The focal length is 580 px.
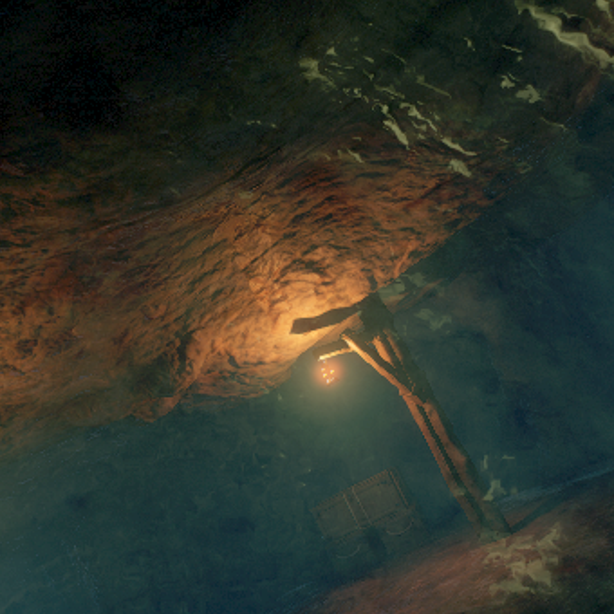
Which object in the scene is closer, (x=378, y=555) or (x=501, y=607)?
(x=501, y=607)

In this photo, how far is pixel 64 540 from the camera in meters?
15.2

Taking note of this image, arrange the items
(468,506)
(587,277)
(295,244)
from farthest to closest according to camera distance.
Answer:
(587,277)
(468,506)
(295,244)

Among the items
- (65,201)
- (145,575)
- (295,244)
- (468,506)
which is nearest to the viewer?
(65,201)

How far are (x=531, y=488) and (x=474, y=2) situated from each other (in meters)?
10.8

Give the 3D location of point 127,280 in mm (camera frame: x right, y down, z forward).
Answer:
(-2309, -323, 7260)

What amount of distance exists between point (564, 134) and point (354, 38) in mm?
4381

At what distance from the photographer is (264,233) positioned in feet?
26.4

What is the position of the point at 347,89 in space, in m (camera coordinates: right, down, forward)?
(0.34, -1.95, 5.41)

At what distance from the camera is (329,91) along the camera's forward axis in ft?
17.1

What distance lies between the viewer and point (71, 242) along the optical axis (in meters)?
5.55

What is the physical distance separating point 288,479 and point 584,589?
478 inches

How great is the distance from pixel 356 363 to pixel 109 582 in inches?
344

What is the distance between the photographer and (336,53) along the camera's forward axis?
460 cm

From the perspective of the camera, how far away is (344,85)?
529 cm

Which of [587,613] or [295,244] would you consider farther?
[295,244]

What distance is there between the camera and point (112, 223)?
544 cm

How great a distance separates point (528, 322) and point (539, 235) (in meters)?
2.12

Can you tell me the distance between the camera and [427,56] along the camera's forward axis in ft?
18.2

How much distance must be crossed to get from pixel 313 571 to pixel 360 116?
1216 centimetres

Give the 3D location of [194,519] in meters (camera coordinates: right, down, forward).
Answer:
(-3.28, 6.12, 16.04)

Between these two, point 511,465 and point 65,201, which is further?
point 511,465

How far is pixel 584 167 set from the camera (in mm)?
10927
